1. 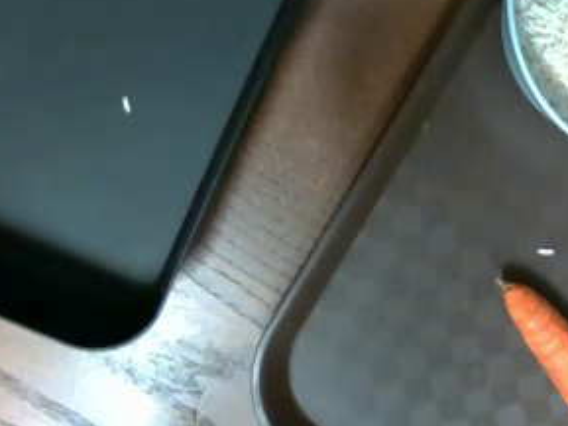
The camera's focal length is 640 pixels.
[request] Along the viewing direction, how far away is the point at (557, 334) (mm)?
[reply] About 250 mm.
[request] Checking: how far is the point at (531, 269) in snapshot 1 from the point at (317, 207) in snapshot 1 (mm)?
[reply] ~96 mm
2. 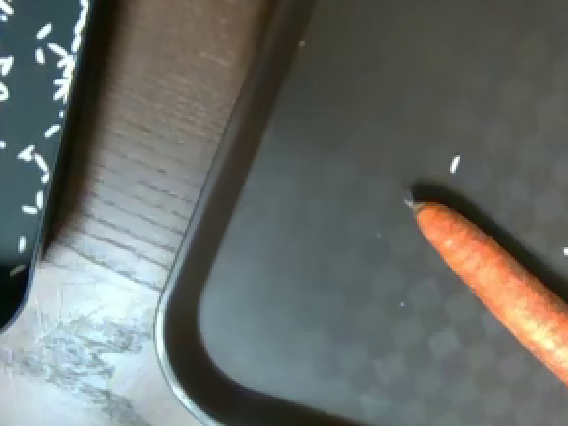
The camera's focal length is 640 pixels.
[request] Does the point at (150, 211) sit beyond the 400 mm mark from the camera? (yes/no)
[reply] no
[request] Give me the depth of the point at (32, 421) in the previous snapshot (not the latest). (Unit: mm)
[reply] Roughly 285 mm.
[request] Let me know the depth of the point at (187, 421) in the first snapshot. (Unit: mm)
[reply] Approximately 282 mm.
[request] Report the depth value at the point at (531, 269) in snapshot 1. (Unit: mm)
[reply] About 264 mm from the camera.
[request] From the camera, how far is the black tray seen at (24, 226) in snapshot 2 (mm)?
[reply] 249 mm or so.
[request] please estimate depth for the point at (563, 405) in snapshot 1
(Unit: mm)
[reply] 271 mm, roughly.
